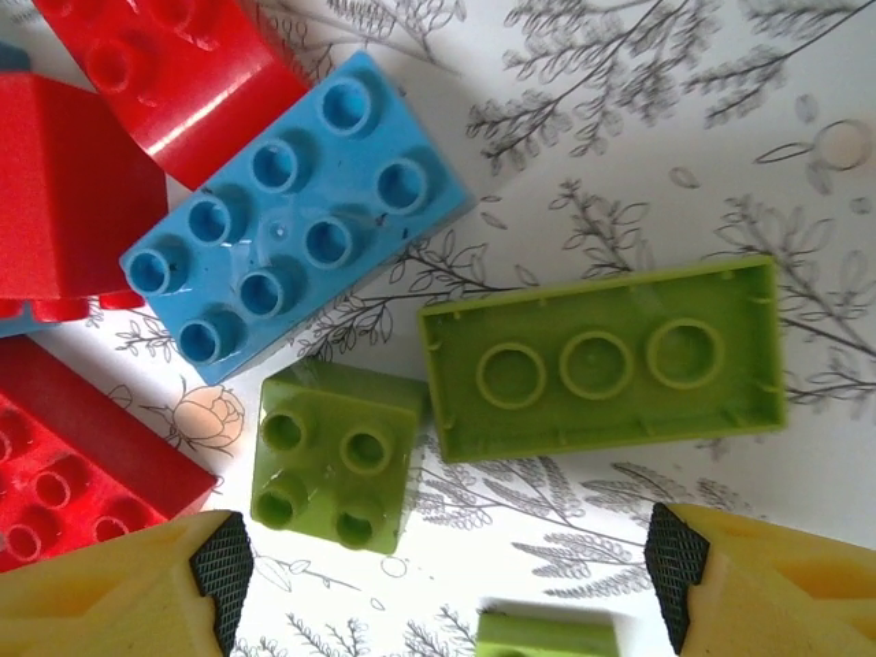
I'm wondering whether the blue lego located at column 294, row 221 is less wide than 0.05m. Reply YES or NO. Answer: YES
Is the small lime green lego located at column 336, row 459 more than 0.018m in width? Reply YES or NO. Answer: YES
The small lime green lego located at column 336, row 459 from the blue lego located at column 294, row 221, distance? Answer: That's roughly 0.046m.
